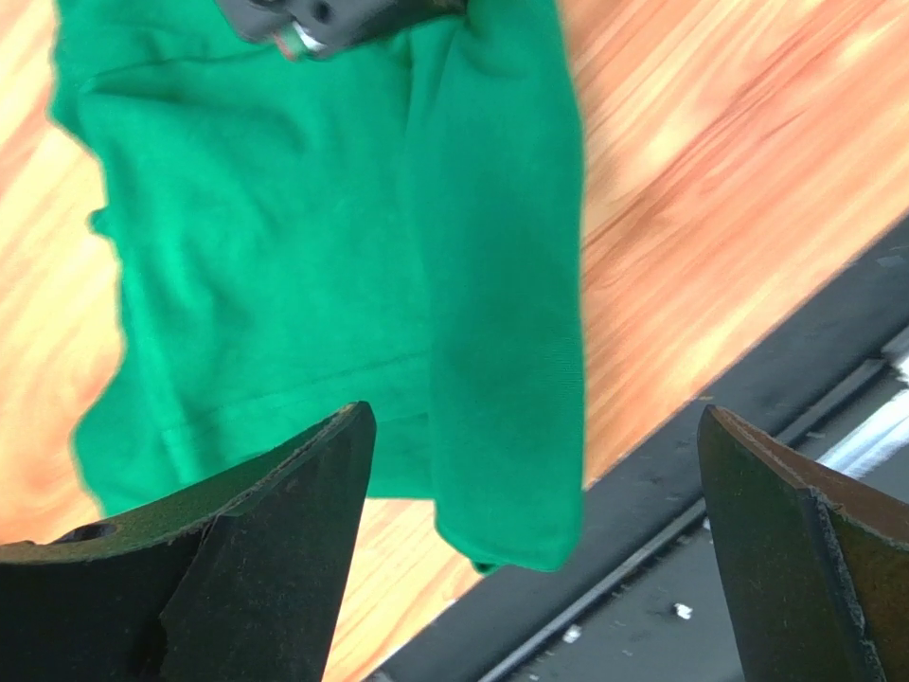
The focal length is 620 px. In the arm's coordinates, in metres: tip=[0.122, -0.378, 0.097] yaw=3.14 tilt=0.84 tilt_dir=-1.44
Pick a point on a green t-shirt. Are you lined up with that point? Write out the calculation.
Green t-shirt: at (339, 219)
Spot straight below the gripper: (563, 394)
Offset right in the image ≈ -0.086 m
Offset up in the image ≈ 0.063 m
Image right, in the arm's axes = (cos(yaw), sin(yaw)) = (cos(3.14), sin(3.14)) = (-1.000, 0.002)
Image up, in the arm's axes = (-sin(yaw), cos(yaw)) = (-0.002, -1.000)
Move = offset right × image right + offset up × image up = -0.086 × (-1.000, 0.002) + 0.063 × (-0.002, -1.000) = (0.086, -0.063) m
Goal = tip + move = (0.122, -0.378) + (0.086, -0.063) = (0.208, -0.441) m
Length of the move = √(0.086² + (-0.063)²) = 0.107 m
Lined up (within 0.02 m)? 0.107 ≥ 0.02, so no
